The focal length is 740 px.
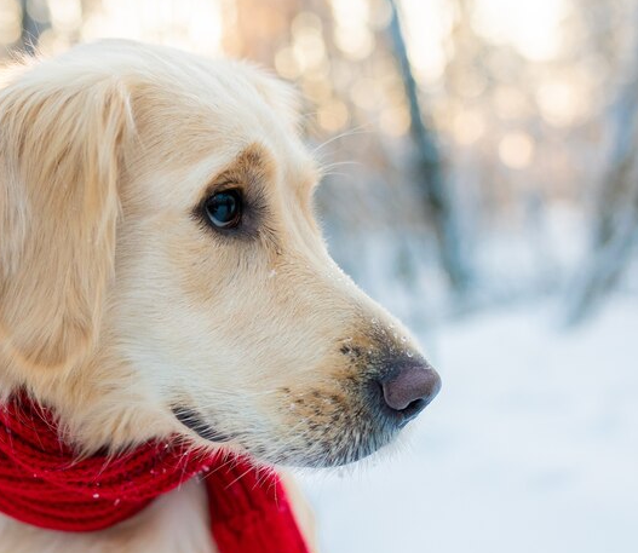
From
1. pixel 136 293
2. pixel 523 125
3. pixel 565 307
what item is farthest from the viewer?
pixel 523 125

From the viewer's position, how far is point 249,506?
192 cm

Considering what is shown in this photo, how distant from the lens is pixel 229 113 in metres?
1.91

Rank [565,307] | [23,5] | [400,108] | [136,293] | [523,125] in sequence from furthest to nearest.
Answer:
[523,125], [400,108], [23,5], [565,307], [136,293]

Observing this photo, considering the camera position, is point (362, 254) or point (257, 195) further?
point (362, 254)

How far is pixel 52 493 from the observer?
1.76 m

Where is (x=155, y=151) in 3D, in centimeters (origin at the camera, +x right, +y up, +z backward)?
(-40, 31, -185)

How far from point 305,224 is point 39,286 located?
28.4 inches

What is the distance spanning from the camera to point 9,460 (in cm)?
177

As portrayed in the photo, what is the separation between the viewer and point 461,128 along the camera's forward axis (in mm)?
22783

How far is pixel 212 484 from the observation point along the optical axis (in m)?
2.02

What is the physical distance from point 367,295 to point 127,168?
68cm

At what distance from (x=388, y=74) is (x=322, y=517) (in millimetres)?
13162

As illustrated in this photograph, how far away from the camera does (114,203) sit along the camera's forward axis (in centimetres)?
173

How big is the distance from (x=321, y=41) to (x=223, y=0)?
82.9 inches

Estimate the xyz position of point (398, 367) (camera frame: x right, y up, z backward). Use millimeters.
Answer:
(184, -209, -1705)

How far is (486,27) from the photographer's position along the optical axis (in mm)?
21005

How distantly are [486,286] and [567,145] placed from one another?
27.1 feet

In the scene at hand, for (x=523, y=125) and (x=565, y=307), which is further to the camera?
(x=523, y=125)

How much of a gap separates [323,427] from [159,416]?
0.46 meters

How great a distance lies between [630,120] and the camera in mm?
6955

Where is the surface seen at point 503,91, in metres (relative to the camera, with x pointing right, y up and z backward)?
(5.77, 5.80, -23.38)
